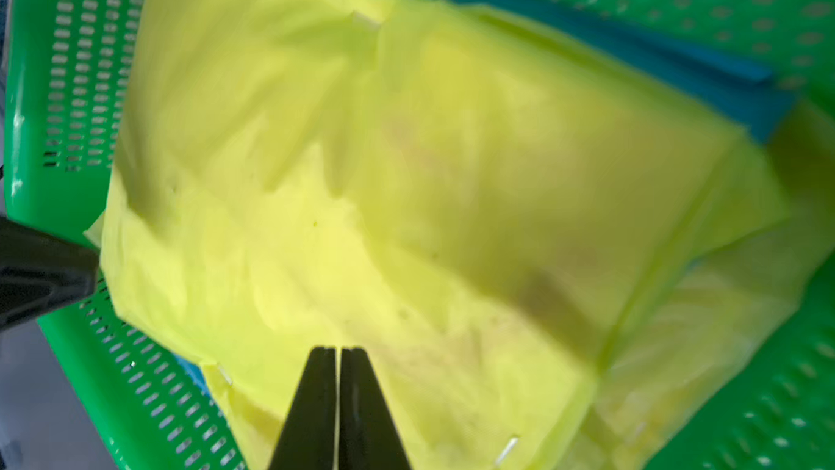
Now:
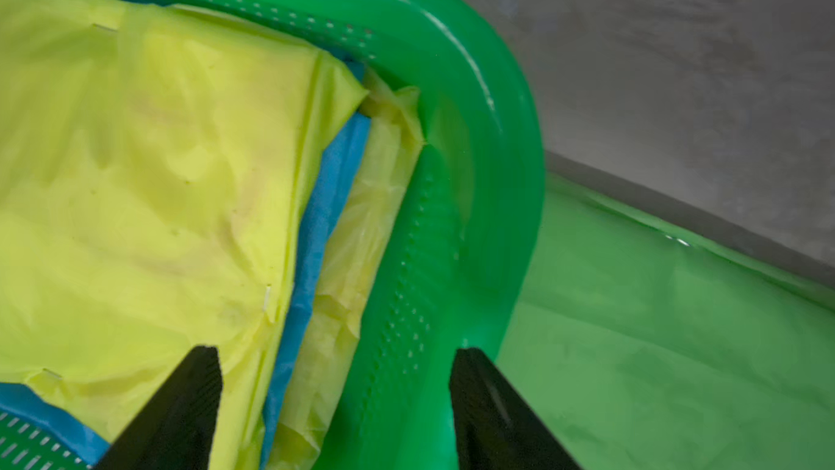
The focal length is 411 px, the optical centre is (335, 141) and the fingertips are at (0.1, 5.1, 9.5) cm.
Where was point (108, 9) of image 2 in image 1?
out of view
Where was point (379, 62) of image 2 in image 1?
out of view
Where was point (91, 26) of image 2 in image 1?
[351, 14]
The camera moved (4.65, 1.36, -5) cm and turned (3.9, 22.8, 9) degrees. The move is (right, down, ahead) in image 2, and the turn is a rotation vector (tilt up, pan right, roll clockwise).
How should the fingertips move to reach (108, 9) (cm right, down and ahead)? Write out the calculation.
Same point in image 1: out of view, so can't triangulate
Depth by eye ~ 17.3 cm
Right of the camera ~ -9.6 cm
Down from the camera ~ -5.2 cm
From the fingertips = (right, down, depth) - fingertips = (-9.6, -5.2, 17.3) - (0.1, 5.1, 9.5) = (-9.7, -10.3, 7.8) cm
Between the fingers? no
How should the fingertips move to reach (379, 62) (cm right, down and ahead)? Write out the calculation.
Same point in image 1: out of view, so can't triangulate
Depth by eye ~ 17.4 cm
Right of the camera ~ 1.8 cm
Down from the camera ~ -3.1 cm
From the fingertips = (right, down, depth) - fingertips = (1.8, -3.1, 17.4) - (0.1, 5.1, 9.5) = (1.7, -8.2, 7.9) cm
Between the fingers? no
